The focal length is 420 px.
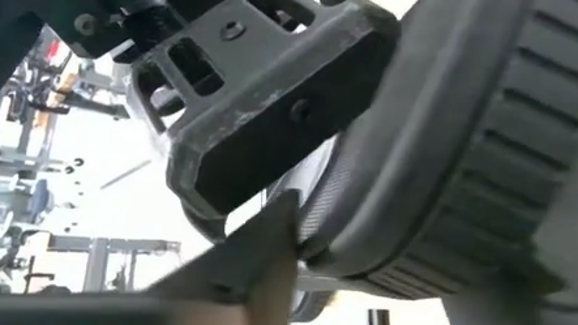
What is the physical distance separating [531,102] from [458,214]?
0.020 meters

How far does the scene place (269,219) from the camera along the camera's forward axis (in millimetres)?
87

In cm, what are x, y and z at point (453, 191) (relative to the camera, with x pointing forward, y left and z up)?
(6.4, -2.6, -0.4)

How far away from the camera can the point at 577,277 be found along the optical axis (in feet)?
0.200

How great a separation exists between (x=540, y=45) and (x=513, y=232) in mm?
29

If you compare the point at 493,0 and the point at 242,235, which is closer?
the point at 493,0

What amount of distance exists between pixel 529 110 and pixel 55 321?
0.061m

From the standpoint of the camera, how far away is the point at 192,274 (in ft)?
0.217

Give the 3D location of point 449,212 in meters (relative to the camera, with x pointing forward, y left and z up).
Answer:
(0.066, -0.026, -0.008)

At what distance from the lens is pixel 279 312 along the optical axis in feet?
0.272

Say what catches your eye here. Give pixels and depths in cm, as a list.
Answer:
- ribbed sole [500,123]: 5.9 cm

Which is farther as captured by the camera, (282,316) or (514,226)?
(282,316)

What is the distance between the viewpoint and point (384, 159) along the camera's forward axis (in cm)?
6.8

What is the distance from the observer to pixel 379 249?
0.072m

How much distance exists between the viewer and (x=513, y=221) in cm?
6.2

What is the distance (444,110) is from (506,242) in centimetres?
2.4

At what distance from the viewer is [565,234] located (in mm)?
214

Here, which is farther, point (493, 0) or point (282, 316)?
point (282, 316)
